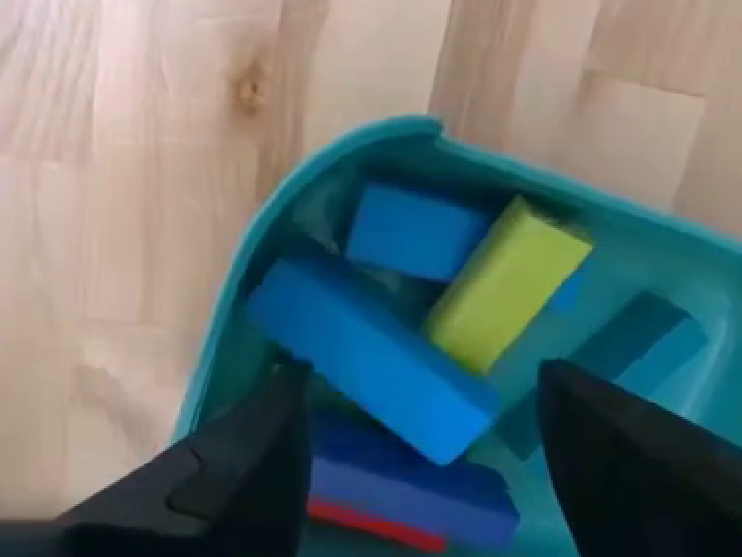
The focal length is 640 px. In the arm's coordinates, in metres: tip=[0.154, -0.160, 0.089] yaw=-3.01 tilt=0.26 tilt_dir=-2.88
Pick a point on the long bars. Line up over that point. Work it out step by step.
Long bars: pixel (367, 357)
Spot straight below the gripper: (331, 274)
Gap right in the picture: about 0.007 m
Gap up in the picture: about -0.022 m
Picture right, in the arm's axes = (cos(yaw), sin(yaw)) = (cos(-3.01), sin(-3.01)) = (-0.991, -0.131)
Picture up, in the arm's axes = (-sin(yaw), cos(yaw)) = (0.131, -0.991)
Move = gap right * picture right + gap up * picture up = 0.007 * (-0.991, -0.131) + (-0.022) * (0.131, -0.991) = (-0.010, 0.021) m
Target = tip + move = (0.154, -0.160) + (-0.010, 0.021) = (0.144, -0.139) m
Distance to move = sqrt((-0.010)^2 + 0.021^2) = 0.023 m
Already lined up (within 0.02 m)? 0.023 >= 0.02, so no
